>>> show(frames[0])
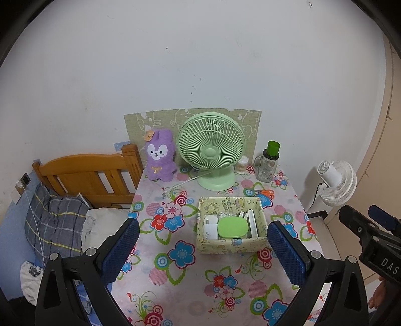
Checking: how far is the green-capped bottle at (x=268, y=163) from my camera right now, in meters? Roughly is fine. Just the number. 0.60
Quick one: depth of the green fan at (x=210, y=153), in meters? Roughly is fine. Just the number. 0.46
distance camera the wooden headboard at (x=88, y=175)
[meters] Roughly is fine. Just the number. 0.72
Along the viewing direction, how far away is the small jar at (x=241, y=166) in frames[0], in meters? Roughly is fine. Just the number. 0.68
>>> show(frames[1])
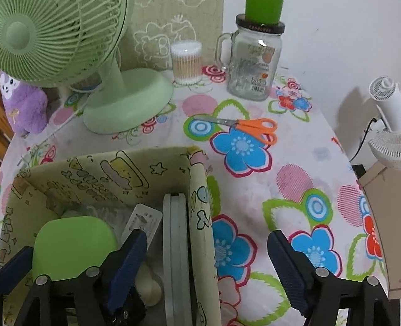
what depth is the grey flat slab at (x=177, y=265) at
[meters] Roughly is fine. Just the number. 0.13
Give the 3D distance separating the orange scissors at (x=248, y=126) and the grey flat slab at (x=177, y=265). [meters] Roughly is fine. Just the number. 0.22
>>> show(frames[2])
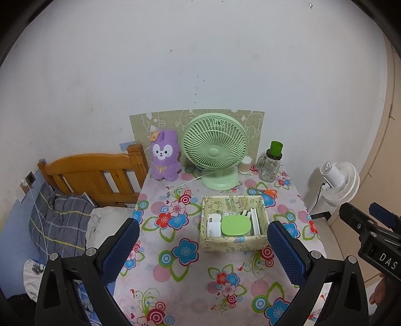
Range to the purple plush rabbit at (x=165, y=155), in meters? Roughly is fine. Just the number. 0.63
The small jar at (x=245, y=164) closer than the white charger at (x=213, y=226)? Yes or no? No.
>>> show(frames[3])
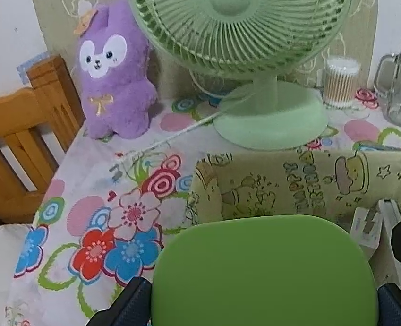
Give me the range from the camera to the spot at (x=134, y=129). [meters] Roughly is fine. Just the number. 0.46
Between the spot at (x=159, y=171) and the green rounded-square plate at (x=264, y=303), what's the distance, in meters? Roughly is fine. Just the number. 0.31
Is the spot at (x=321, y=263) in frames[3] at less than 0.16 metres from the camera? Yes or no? Yes.
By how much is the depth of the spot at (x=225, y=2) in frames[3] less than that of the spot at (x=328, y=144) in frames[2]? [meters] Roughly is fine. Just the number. 0.47
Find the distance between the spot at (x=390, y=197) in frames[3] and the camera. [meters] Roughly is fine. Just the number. 0.23
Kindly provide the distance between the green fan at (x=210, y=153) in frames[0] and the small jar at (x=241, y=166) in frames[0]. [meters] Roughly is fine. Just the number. 0.27
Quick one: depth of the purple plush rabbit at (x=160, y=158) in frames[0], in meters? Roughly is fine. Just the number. 0.61
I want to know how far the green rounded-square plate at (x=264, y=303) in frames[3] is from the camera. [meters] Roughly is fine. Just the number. 0.10
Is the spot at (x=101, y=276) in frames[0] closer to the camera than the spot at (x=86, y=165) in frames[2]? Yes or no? Yes.
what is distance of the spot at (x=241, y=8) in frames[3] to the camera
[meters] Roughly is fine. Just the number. 0.23
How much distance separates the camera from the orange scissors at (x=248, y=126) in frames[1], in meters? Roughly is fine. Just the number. 0.28
